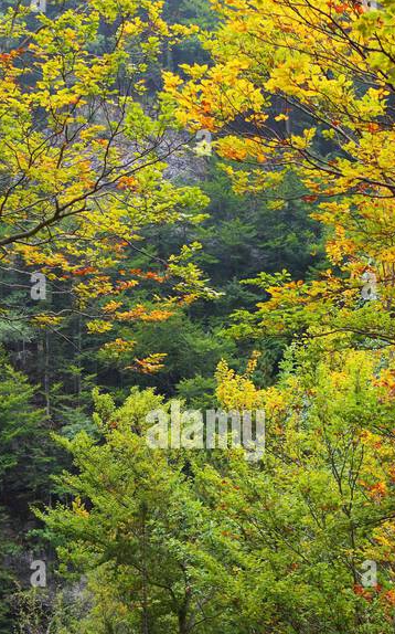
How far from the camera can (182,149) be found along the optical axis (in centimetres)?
651

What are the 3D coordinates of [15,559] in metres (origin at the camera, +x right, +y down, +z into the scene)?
(-6.36, 8.41, 29.95)

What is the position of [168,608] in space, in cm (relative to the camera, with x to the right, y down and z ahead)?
(-51, 503, 1476)

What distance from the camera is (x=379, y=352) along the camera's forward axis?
9089mm

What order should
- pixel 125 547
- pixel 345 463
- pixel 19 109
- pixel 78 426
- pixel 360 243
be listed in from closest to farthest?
pixel 360 243 → pixel 19 109 → pixel 345 463 → pixel 125 547 → pixel 78 426

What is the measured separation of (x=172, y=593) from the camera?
47.8 ft

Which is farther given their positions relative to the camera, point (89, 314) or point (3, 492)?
point (3, 492)

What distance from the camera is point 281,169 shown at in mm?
4559

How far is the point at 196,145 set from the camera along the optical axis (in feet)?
16.6

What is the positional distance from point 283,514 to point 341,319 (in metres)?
4.09

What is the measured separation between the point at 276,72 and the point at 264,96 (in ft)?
2.09

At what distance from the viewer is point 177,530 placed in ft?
47.5

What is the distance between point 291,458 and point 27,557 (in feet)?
73.5

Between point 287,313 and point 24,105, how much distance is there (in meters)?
2.63

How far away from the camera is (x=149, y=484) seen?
14824 mm

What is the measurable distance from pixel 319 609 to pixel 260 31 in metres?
5.42

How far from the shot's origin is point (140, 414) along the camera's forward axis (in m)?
16.5

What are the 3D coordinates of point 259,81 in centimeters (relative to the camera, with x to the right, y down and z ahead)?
(30, -108, 445)

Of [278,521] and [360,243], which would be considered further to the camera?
[278,521]

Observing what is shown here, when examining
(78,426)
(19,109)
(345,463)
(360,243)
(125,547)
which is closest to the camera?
(360,243)

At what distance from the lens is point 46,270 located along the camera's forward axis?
7.48 metres

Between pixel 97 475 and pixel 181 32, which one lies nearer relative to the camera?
pixel 181 32

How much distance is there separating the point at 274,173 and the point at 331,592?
4591 mm
